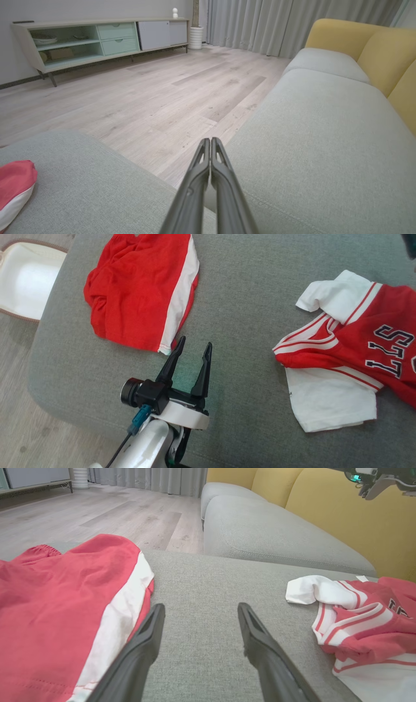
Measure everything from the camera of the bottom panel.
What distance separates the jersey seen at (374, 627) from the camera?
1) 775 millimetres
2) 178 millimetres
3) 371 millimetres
2)
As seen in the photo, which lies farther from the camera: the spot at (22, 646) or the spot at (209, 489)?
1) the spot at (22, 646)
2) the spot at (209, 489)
2)
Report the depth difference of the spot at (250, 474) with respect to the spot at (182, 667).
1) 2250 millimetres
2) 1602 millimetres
1)
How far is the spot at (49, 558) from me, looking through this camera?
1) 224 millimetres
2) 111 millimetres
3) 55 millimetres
1)
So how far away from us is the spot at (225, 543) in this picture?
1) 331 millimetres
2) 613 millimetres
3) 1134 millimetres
2)
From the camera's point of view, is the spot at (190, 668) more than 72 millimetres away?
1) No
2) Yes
2)
